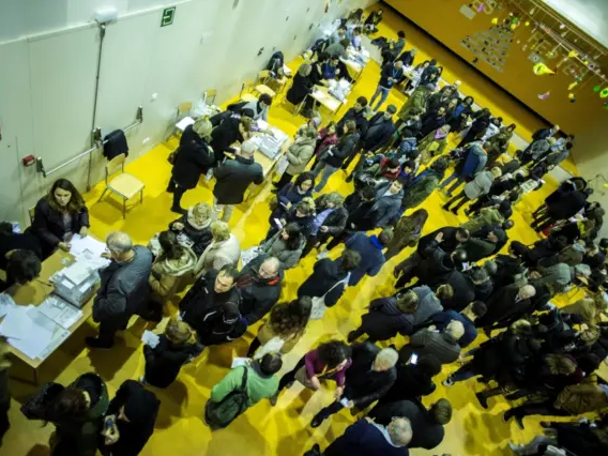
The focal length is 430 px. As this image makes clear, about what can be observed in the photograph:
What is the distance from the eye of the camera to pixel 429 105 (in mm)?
10211

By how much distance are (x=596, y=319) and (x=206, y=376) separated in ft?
21.7

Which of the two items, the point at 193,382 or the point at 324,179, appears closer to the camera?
the point at 193,382

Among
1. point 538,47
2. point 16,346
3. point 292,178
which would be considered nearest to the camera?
point 16,346

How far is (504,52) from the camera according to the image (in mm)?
16044

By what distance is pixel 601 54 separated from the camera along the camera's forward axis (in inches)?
515

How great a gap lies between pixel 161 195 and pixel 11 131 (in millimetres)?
2731

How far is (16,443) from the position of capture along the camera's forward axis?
12.3 ft

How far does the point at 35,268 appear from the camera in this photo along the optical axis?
361 cm

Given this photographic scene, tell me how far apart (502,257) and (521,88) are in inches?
468

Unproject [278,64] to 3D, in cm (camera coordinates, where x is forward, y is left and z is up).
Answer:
(954, 56, 363)

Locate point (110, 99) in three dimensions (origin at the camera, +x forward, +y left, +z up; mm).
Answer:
(5207, 2370, 1581)

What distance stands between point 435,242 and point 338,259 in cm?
215

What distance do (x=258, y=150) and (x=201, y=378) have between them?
3764 mm

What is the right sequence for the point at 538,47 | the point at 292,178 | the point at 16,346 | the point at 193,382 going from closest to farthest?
the point at 16,346 → the point at 193,382 → the point at 292,178 → the point at 538,47

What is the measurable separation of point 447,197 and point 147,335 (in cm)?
796

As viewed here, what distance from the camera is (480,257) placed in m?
6.65

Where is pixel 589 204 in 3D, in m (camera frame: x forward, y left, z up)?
(10.47, -6.83, 0.55)

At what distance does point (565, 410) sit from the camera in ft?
19.2

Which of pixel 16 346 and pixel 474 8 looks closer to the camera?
pixel 16 346

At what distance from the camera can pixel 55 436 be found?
320 cm

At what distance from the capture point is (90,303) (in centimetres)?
397

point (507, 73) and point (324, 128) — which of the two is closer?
point (324, 128)
